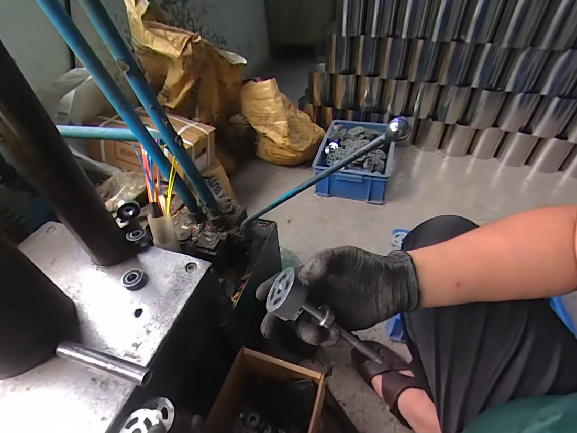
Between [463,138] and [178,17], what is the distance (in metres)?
1.480

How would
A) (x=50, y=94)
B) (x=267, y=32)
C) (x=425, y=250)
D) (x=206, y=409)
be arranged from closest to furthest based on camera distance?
(x=425, y=250) → (x=206, y=409) → (x=50, y=94) → (x=267, y=32)

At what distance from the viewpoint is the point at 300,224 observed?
121.1 cm

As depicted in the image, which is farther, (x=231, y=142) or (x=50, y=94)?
(x=231, y=142)

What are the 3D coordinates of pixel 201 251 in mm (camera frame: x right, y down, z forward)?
(-191, 77, 679)

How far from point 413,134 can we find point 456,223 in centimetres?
118.1

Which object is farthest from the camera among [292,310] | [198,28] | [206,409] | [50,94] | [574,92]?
[198,28]

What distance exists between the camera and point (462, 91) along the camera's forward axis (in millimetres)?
1342

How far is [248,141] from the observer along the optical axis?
1.543 m

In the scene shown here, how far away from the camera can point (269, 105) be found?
1214 mm

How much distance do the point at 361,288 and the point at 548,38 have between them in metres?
1.396

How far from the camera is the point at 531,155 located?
1423mm

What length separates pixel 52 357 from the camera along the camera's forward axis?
0.429 meters

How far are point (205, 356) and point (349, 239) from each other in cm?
69.7

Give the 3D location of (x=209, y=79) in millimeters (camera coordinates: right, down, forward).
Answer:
(-280, -485, 1105)

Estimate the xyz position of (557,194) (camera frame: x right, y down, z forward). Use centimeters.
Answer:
(122.9, -9.9, 141.7)

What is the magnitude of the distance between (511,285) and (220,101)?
1127 millimetres

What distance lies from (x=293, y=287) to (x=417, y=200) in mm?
1111

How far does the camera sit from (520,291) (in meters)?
0.370

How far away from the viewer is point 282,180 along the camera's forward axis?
1466 mm

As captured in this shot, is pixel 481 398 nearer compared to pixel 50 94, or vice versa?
pixel 481 398

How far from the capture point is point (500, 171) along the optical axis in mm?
1449

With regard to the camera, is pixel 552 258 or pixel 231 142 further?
pixel 231 142
